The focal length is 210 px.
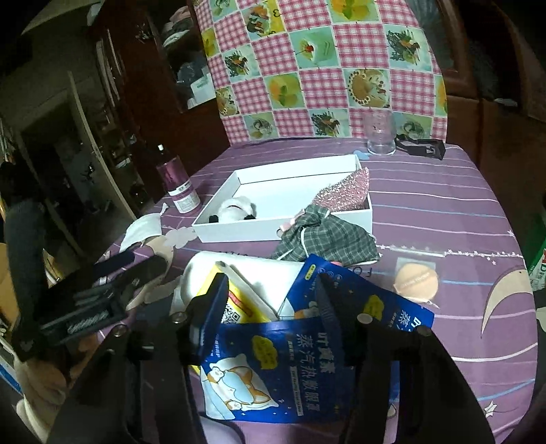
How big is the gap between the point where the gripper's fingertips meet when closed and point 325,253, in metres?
0.09

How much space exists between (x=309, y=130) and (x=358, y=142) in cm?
17.1

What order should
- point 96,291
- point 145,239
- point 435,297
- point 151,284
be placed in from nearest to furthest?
1. point 96,291
2. point 435,297
3. point 151,284
4. point 145,239

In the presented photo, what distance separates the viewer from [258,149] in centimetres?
68.8

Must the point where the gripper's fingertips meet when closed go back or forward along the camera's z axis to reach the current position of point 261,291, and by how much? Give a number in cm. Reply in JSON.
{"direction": "forward", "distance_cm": 3.6}

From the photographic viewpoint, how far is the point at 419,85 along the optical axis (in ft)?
1.09

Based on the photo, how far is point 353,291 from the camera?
0.463 ft

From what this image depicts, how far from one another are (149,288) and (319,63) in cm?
63.0

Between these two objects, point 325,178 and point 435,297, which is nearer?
point 435,297

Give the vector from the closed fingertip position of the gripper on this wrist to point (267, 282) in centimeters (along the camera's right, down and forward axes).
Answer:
(-0.3, 1.0, 3.9)

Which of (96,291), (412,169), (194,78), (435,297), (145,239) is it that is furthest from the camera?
(194,78)

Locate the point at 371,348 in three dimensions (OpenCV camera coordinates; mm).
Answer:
(35, 42, 57)

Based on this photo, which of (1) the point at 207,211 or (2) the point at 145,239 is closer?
(1) the point at 207,211

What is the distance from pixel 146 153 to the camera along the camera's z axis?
3.912 ft

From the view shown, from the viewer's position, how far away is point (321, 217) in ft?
0.69

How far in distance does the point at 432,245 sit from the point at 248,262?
22.3 cm

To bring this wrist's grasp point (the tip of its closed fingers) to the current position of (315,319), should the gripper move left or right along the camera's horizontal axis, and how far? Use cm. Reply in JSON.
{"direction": "right", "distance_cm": 2.9}

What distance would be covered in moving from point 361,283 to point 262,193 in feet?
1.02

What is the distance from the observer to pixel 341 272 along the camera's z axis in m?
0.15

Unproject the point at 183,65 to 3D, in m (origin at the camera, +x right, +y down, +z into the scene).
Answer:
(-0.398, -0.732, 0.690)

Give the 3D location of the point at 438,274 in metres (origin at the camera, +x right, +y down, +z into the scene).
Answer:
(0.187, 0.054, 0.173)

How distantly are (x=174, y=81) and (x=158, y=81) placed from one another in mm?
122

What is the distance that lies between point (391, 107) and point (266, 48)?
0.39 metres

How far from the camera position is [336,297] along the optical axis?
9.2cm

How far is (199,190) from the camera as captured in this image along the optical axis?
54.6cm

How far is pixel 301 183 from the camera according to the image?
0.41m

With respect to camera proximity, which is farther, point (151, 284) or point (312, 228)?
point (151, 284)
